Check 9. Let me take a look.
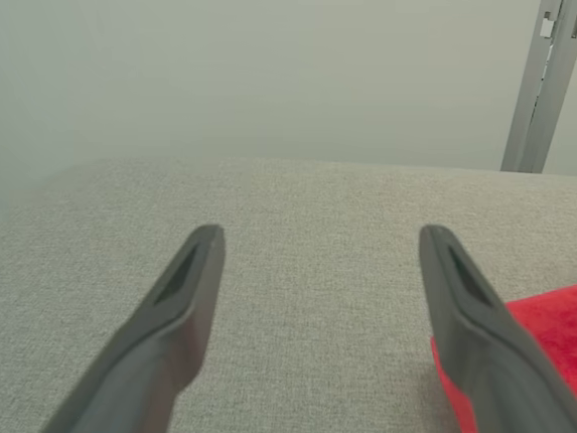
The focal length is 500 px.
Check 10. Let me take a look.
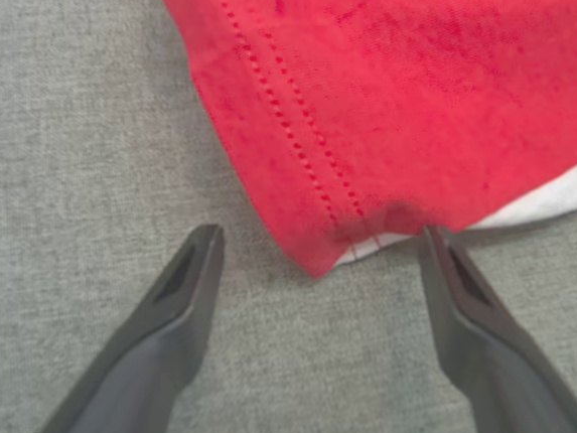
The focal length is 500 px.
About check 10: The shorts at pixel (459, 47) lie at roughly 4 in from the camera.
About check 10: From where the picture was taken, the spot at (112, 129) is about 5 in away.
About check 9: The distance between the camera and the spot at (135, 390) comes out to 3 in.
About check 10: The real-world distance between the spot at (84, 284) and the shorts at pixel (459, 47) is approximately 4 in.
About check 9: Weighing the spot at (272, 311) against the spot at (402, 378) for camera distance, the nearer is the spot at (402, 378).
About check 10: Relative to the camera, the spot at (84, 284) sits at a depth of 4 in.
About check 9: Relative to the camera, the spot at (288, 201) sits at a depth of 17 in.
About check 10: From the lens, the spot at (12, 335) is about 4 in away.
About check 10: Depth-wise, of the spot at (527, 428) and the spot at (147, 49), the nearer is the spot at (527, 428).
